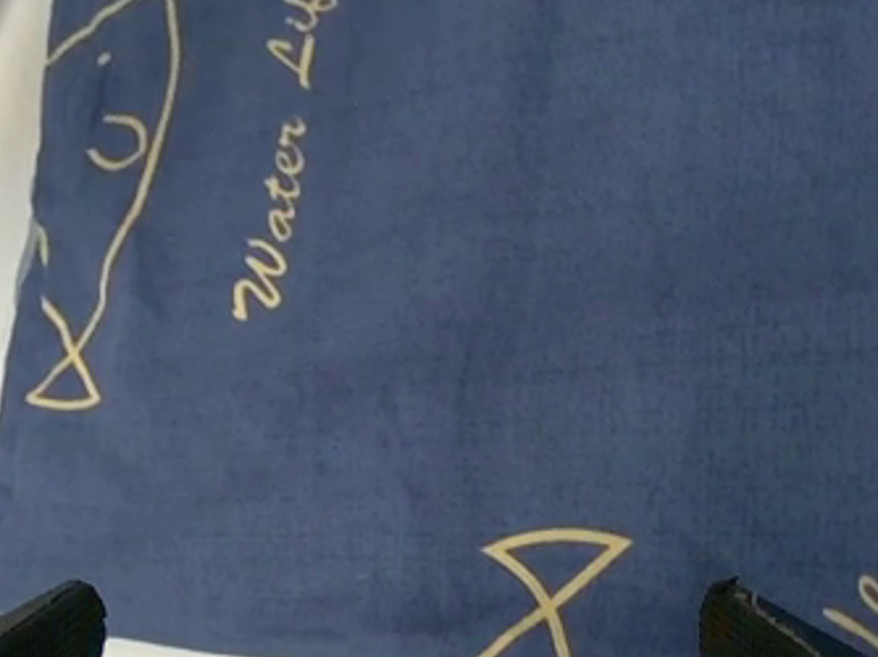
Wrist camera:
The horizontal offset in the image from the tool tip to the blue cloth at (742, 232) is 10.5 centimetres right.
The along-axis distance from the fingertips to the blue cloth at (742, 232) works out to 18.0 centimetres.
